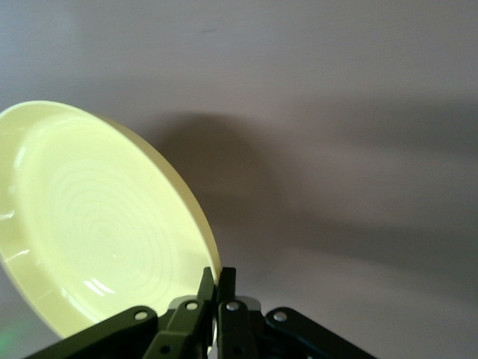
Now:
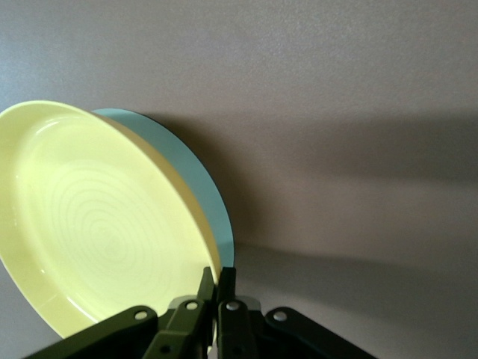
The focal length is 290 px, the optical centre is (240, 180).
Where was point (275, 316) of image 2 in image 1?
on the gripper
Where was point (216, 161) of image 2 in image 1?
hidden
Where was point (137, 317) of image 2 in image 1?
on the gripper
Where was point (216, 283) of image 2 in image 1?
on the gripper
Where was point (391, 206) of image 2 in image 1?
hidden
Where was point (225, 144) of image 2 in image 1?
hidden
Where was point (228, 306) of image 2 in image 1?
on the gripper
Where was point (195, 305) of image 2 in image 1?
on the gripper
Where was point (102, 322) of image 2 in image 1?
on the gripper
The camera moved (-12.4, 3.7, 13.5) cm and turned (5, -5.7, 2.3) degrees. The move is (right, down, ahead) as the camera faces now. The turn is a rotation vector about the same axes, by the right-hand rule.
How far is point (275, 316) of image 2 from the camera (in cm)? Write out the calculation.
Match in image 1: it moves with the camera, so can't triangulate
Depth ≈ 10.9 cm
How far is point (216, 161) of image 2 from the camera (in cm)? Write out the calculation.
Match in image 1: hidden, so can't triangulate
Depth ≈ 17.5 cm
